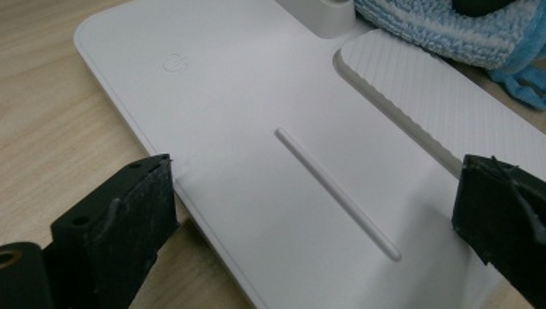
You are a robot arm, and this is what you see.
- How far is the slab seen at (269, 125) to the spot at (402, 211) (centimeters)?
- 5.2 cm
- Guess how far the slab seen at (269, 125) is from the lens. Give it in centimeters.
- 10.9 cm
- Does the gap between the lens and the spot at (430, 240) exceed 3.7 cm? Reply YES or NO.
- YES
